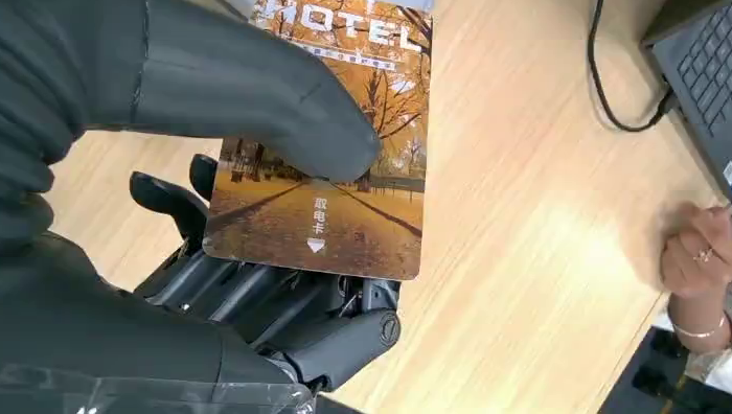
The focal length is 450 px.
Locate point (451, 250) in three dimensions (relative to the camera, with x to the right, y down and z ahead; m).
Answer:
(0.067, 0.034, 0.356)

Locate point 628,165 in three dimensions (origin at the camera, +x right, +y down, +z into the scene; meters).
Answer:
(0.250, -0.039, 0.432)

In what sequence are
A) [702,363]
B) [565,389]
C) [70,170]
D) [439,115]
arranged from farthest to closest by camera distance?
1. [702,363]
2. [565,389]
3. [439,115]
4. [70,170]

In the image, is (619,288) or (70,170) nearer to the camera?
(70,170)

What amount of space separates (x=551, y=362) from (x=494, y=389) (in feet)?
0.24

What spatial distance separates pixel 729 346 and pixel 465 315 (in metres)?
0.53

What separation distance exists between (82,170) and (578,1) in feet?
1.21

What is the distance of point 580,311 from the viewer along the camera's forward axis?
0.44 metres

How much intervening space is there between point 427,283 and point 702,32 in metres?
0.34

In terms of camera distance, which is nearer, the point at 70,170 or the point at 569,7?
the point at 70,170

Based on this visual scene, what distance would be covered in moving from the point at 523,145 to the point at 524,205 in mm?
51

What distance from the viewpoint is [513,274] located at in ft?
1.29

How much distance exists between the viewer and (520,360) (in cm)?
41.8

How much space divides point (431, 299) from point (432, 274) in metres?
0.02

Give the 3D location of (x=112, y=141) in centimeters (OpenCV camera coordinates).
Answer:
(-13.4, -3.4, 23.9)

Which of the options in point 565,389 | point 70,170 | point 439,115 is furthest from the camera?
point 565,389

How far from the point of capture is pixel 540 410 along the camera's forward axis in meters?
0.45

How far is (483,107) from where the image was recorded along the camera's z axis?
34.2 centimetres

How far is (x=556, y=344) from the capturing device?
0.44 meters

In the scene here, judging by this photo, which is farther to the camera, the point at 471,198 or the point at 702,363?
the point at 702,363

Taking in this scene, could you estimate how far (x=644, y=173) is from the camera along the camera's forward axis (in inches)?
17.51

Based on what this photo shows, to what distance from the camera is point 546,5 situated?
1.142ft

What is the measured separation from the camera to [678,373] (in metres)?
1.99
